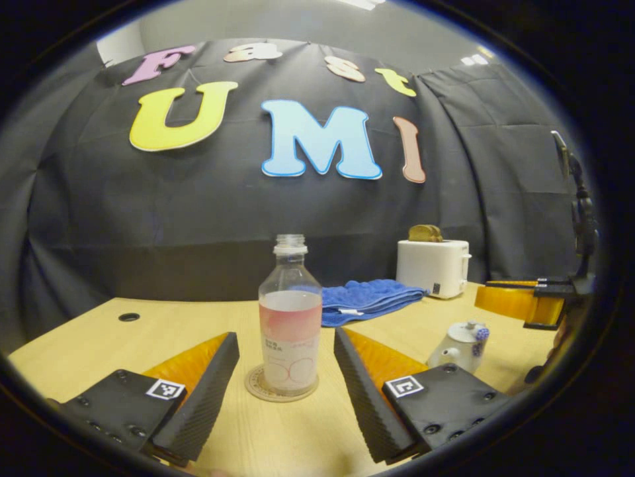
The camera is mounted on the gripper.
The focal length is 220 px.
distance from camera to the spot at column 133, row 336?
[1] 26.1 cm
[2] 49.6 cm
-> 1
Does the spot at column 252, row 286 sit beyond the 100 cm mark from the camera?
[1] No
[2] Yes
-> 1
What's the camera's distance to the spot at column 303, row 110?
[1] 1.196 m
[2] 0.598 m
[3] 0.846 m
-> 2
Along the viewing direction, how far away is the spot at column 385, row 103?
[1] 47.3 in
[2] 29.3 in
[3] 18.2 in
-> 2
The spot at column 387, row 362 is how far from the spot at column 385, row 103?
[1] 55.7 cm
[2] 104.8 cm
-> 2
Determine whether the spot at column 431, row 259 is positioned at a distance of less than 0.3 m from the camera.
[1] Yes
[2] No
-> 2
